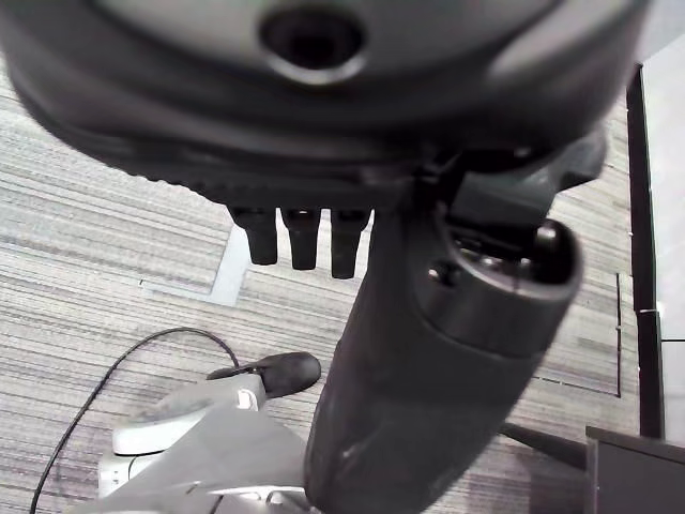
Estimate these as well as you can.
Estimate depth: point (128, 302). From the lens, point (128, 302) is about 566 millimeters away.
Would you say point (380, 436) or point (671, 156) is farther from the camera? In this photo, of point (380, 436) and point (671, 156), the more distant one is point (671, 156).
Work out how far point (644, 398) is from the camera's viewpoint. The camera sees point (644, 398) at a depth of 793 millimeters.
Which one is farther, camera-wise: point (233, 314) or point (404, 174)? Out of point (233, 314) and point (404, 174), the one further from the camera is point (233, 314).
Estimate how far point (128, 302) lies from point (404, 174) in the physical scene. Point (404, 174) and point (128, 302) are 650 millimeters apart.
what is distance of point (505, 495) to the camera Seen from the camera, point (505, 495) lies at a depth of 692 millimeters.
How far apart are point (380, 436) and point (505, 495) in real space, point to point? A string stretched from point (380, 436) to point (505, 495) would measure 823 millimeters.
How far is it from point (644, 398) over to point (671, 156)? From point (644, 398) to point (671, 156) it is 690 millimeters.
